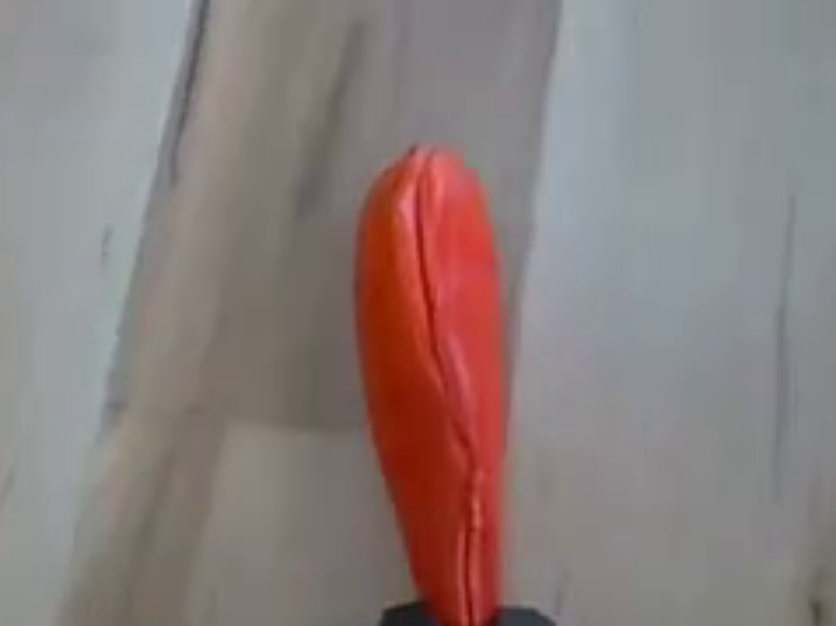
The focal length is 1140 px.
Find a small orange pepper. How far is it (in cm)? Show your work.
Position in the image: (428, 274)
Edges: (377, 438), (506, 432)
Size in pixels = √((506 - 377)² + (438 - 432)²) = 129 px
Actual size ≈ 1.3 cm
Depth = focal length × actual size / size in pixels = 1140 × 1.3 / 129 = 11.5 cm
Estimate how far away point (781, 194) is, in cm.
12.3
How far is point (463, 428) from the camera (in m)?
0.11
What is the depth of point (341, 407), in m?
0.12
